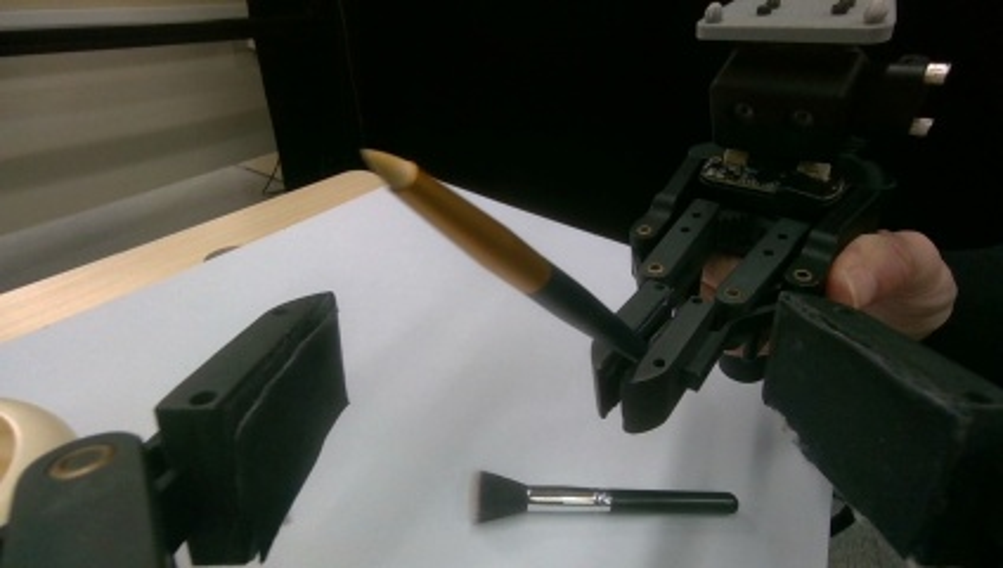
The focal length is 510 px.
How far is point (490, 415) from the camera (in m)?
0.33
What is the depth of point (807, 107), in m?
0.17
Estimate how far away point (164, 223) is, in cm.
166.9
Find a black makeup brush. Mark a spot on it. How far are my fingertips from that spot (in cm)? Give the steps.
Where the fingertips would meet: pixel (545, 318), depth ≈ 11.4 cm
Black makeup brush: pixel (507, 498), depth ≈ 26.9 cm
Forward = object depth - fingertip depth = 26.9 - 11.4 = 15.5 cm
Right of the fingertips ≈ -0.7 cm
Down from the fingertips ≈ 10.5 cm
Straight-line distance = √(forward² + right² + down²) = √(15.5² + (-0.7)² + 10.5²) = 18.7 cm
